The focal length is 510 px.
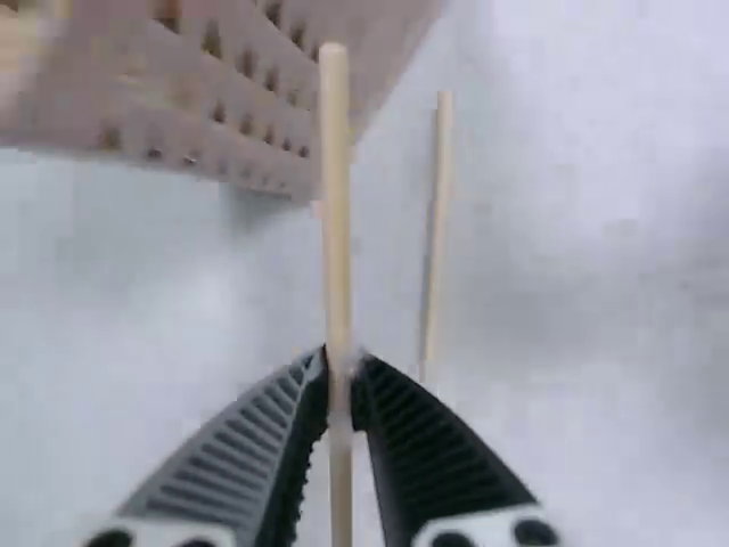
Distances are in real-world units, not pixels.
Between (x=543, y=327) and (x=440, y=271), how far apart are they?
4.9 cm

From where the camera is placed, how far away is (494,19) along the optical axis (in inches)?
8.26

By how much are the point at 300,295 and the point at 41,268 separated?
157 mm

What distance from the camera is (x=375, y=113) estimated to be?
22.6cm

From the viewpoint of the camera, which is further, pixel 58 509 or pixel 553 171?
pixel 58 509

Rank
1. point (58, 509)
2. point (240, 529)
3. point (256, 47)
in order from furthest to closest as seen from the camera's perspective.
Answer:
point (58, 509), point (256, 47), point (240, 529)

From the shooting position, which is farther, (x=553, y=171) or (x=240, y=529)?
(x=553, y=171)

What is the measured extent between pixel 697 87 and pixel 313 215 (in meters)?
0.162

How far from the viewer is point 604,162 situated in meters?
0.206

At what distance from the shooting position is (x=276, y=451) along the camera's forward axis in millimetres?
95

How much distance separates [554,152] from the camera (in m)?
0.210

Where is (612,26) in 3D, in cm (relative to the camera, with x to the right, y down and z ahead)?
(9.6, -9.7, 20.0)

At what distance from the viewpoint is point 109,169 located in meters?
0.269

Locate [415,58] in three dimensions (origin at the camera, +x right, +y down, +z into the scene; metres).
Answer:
(0.021, -0.092, 0.219)

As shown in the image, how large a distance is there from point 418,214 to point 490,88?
0.059 metres

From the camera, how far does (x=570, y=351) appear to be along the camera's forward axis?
21.5 cm

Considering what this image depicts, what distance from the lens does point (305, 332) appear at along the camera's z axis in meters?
0.246

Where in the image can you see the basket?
(227,91)
